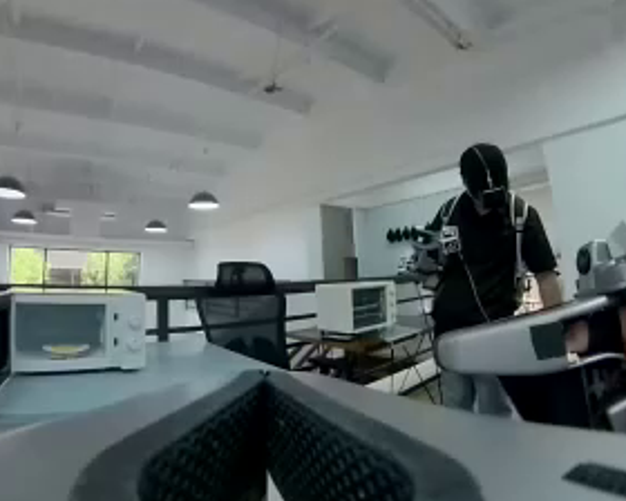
> What's the distance from my viewpoint to the spot at (x=298, y=70)?
I'd estimate 13.4 feet.
> Tell me how far into the scene the spot at (x=106, y=81) sits, measured from the camera.
11.8 feet, roughly.
> Say how far the spot at (x=325, y=7) is from the spot at (x=204, y=222).
I get 14.0 feet.
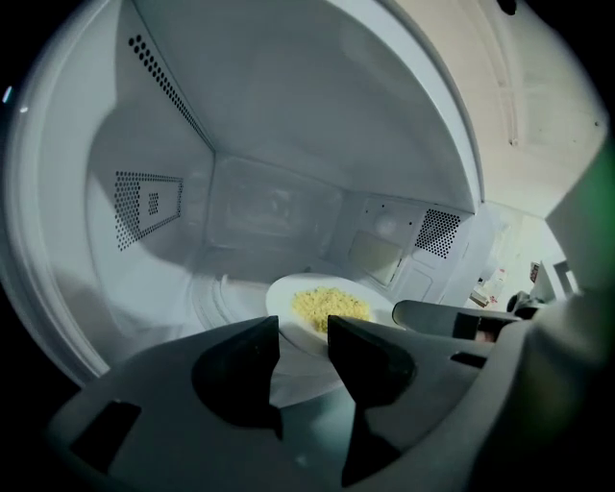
> What's the distance from my viewpoint to the spot at (x=273, y=318)?
I'd estimate 0.3 feet.
> Tell me how far into the scene the spot at (x=350, y=244) sits, measured from the camera.
1.0 feet, roughly.
> Say how far the spot at (x=400, y=229) is from the spot at (x=350, y=244).
I get 0.4 feet.
